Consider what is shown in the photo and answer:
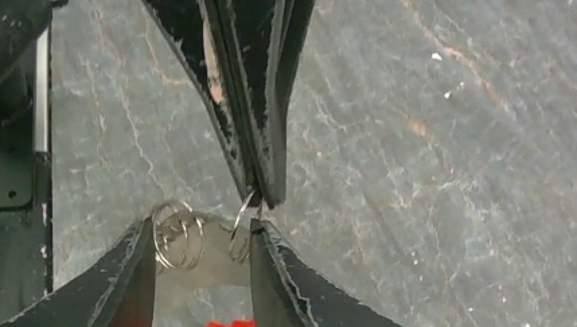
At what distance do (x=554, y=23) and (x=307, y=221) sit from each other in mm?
394

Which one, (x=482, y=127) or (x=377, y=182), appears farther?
(x=482, y=127)

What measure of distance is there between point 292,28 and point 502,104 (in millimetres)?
477

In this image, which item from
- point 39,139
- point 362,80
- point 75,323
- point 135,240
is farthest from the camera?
point 362,80

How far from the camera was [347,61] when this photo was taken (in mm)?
583

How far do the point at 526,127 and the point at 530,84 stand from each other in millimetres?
57

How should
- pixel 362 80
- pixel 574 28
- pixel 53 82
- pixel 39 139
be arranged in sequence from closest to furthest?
pixel 39 139 → pixel 53 82 → pixel 362 80 → pixel 574 28

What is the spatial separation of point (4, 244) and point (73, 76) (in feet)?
0.540

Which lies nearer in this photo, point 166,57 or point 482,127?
point 166,57

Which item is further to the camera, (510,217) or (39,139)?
(510,217)

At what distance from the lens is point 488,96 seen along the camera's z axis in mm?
608

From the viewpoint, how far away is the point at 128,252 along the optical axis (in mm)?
114

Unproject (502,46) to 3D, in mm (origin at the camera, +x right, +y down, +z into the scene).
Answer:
(221, -123, 647)

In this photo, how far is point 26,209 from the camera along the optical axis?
42.5cm

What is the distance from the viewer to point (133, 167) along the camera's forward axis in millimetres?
470

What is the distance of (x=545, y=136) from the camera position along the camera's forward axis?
600mm

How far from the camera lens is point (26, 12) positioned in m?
0.365

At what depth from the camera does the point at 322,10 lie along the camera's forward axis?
1.994ft

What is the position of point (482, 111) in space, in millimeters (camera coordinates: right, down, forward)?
(185, -51, 595)

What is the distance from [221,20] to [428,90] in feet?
1.578

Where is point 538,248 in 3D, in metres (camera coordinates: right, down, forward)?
(0.213, 0.073, 0.534)

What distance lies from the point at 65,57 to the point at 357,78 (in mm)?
276

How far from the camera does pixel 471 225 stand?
528 millimetres
